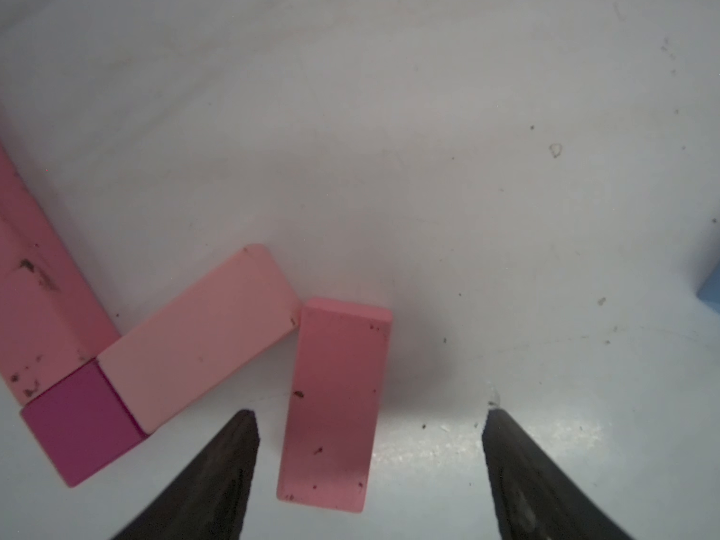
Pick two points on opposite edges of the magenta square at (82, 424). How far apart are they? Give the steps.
Real size ≈ 2.9 cm
Opposite edges: (55, 384), (110, 463)
Size in pixels = √((110 − 55)² + (463 − 384)²) = 96 px
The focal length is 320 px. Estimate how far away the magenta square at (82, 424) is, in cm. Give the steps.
Depth = focal length × real size ÷ size in pixels = 320 × 2.9 ÷ 96 = 9.7 cm
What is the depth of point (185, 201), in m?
0.113
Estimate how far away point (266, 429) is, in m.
0.117
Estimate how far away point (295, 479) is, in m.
0.101
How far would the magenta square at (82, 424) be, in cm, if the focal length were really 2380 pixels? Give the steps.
Depth = focal length × real size ÷ size in pixels = 2380 × 2.9 ÷ 96 = 71.9 cm
